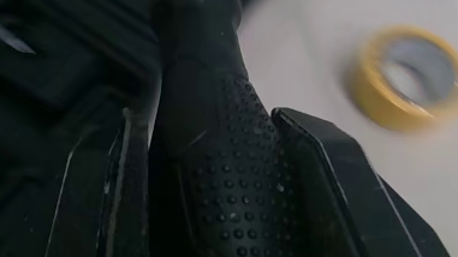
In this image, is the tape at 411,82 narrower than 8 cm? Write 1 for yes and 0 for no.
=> 1
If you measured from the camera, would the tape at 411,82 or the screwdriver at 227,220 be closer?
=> Going with the screwdriver.
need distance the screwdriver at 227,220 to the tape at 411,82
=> Around 18.6 cm.
